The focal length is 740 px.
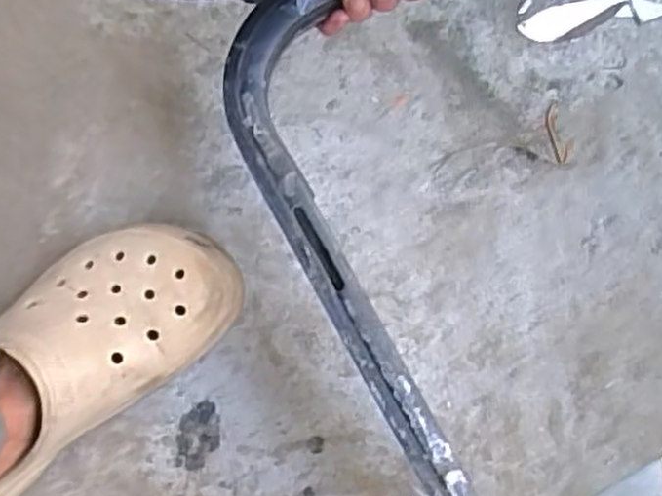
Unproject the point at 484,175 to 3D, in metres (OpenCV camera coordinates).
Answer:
(0.108, -0.051, 0.521)

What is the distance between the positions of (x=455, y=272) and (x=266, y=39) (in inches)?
8.03

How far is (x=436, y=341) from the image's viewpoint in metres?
0.498

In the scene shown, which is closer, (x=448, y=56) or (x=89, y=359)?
(x=89, y=359)

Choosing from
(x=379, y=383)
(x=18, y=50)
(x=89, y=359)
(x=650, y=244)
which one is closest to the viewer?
(x=379, y=383)

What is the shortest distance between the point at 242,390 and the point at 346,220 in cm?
13.6

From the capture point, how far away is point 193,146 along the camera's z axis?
21.36 inches

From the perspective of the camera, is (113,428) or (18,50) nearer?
(113,428)

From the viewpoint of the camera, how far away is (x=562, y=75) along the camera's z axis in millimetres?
535

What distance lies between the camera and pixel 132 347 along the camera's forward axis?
0.461m

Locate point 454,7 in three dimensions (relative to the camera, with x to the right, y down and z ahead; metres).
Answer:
(0.091, -0.177, 0.548)

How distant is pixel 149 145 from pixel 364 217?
16.4 centimetres

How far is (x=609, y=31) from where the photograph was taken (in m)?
0.541

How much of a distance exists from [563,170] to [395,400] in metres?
0.228

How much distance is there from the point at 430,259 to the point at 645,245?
5.88 inches

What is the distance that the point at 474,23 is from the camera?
0.548m

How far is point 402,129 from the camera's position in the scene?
53.2 centimetres

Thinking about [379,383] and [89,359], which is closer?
[379,383]

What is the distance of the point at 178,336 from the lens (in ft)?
1.528

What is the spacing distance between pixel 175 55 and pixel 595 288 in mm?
346

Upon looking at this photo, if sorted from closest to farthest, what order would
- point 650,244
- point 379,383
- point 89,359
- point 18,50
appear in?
point 379,383 → point 89,359 → point 650,244 → point 18,50

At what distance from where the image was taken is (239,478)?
0.488 m

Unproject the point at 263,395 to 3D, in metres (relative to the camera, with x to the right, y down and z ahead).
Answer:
(-0.045, 0.099, 0.500)
